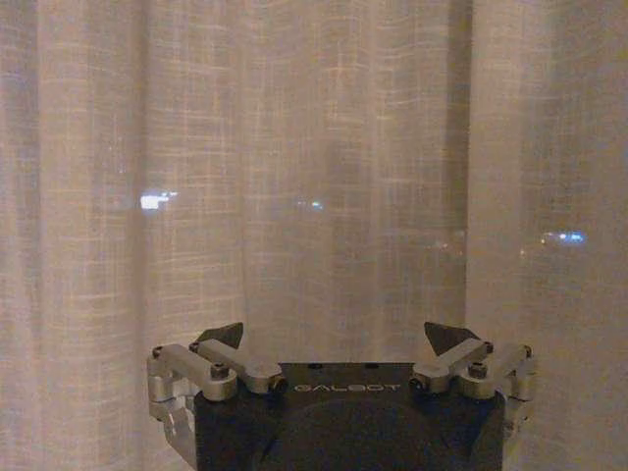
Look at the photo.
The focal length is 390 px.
What is the distance between the camera and the surface at x=54, y=337?
approximately 43.7 centimetres
Now find how far the surface at x=245, y=306 is from the surface at x=106, y=384.
approximately 19.6 centimetres
Estimate depth: the surface at x=106, y=384.
approximately 45.7 centimetres
Give me the depth of the surface at x=245, y=306.
approximately 56.0 centimetres
What depth would a depth sensor at the camera report for the surface at x=559, y=98?
approximately 45.2 centimetres
Measure the surface at x=307, y=169 to the surface at x=219, y=310, straight line.
approximately 23.5 centimetres
